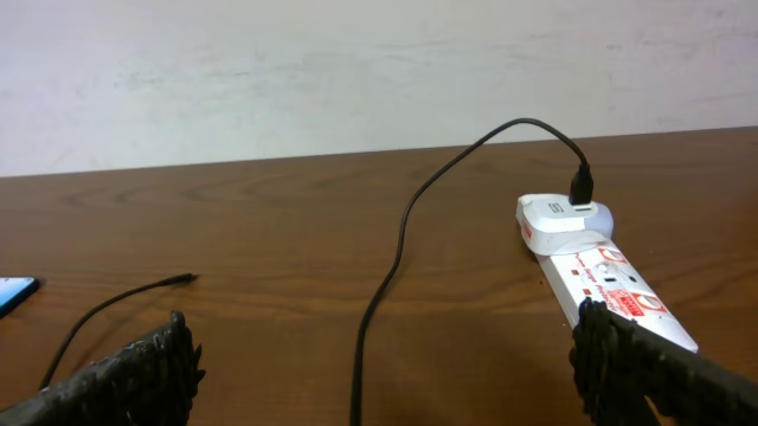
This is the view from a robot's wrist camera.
If I pad the canvas so the adapter ends up centred, which side needs the extra padding, left or right?
[A] left
[B] right
Answer: B
Which side of the frame should the arm head for if it wants to avoid the adapter: left or right?
[A] right
[B] left
Answer: B
Which way must the camera pan, right or left, for the socket to leave the frame without ever passing the middle?
[A] right
[B] left
Answer: B
